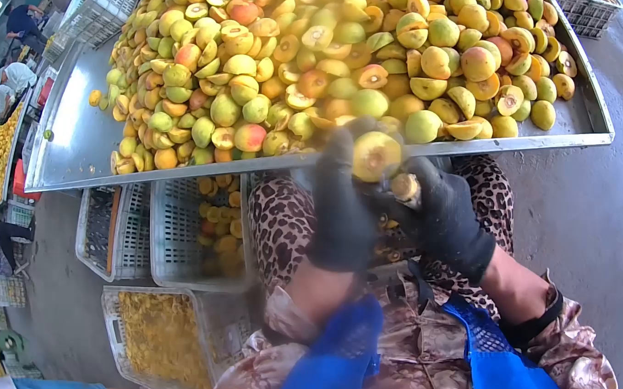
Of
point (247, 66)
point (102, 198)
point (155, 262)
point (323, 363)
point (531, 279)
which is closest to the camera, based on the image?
point (323, 363)

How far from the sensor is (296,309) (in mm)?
311

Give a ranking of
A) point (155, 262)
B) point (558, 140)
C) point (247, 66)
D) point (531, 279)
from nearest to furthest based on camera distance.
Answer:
1. point (531, 279)
2. point (558, 140)
3. point (247, 66)
4. point (155, 262)

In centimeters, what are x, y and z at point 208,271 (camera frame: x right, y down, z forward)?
(-38.0, 28.4, 95.6)

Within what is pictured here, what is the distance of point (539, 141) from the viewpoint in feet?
1.182

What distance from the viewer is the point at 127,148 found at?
2.050 feet

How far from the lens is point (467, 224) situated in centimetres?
25.4

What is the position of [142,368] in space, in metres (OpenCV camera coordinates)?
(-0.668, 0.671, 0.778)

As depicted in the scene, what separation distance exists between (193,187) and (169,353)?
2.019ft

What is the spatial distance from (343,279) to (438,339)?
0.129m

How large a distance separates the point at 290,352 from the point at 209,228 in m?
0.787

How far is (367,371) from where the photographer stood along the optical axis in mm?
175

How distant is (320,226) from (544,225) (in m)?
0.845

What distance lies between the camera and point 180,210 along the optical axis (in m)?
0.899

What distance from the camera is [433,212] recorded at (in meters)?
0.252

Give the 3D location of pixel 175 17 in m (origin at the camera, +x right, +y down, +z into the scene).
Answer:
(-0.341, -0.408, 0.515)

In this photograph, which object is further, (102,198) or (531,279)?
(102,198)

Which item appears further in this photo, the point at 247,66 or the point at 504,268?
the point at 247,66

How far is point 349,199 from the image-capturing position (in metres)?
0.287

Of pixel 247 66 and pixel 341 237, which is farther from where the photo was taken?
pixel 247 66

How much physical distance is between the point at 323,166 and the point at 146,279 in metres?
1.085

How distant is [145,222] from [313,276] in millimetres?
930

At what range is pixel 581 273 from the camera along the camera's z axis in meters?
0.598
